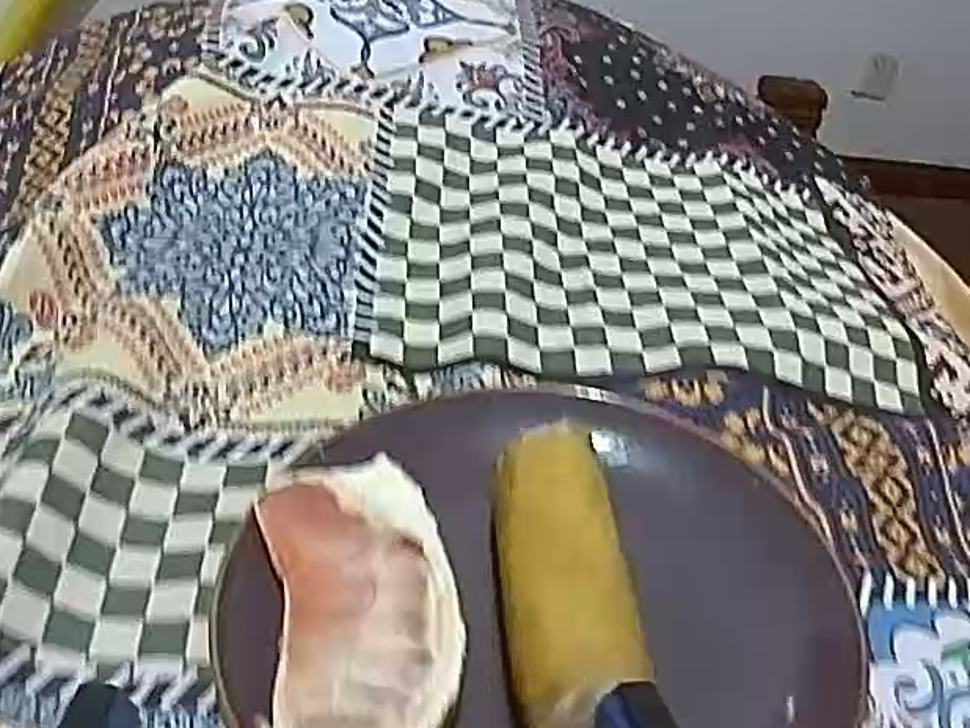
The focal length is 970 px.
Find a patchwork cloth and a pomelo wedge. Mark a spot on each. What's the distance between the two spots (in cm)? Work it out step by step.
Patchwork cloth: at (211, 265), depth: about 41.6 cm
Pomelo wedge: at (369, 648), depth: about 25.4 cm
Difference in the image plane: about 15.3 cm
Depth difference = 41.6 - 25.4 = 16.2 cm
Straight-line distance = sqrt(difference in the image plane^2 + depth difference^2) = sqrt(15.3^2 + 16.2^2) = 22.3 cm
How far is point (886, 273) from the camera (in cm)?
49.2
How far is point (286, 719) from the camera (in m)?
0.24
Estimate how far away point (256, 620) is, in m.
0.28
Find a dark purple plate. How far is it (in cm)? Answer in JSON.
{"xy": [763, 609], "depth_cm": 28.4}
